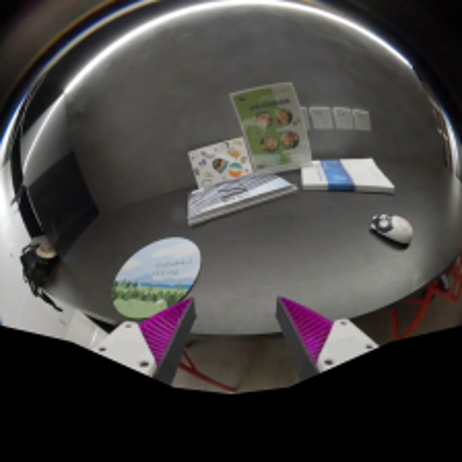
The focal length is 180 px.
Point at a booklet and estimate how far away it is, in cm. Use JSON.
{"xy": [238, 196], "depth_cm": 50.3}
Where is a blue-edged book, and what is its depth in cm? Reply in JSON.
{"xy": [347, 176], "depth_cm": 43.6}
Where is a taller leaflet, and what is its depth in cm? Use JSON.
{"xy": [271, 126], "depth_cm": 51.2}
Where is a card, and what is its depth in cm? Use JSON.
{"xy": [219, 159], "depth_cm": 62.9}
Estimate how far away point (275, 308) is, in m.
0.219
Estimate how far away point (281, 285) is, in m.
0.247
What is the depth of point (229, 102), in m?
0.529
